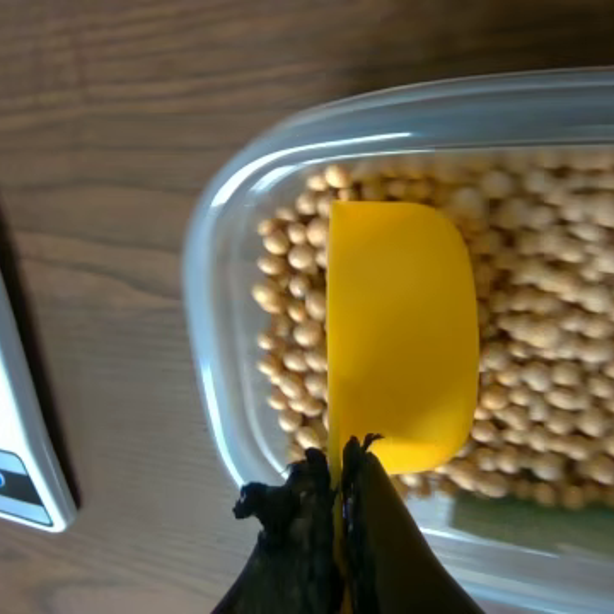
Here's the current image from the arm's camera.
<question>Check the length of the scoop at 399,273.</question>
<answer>2.3 in.</answer>
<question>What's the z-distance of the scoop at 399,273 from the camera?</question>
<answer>4.7 in.</answer>
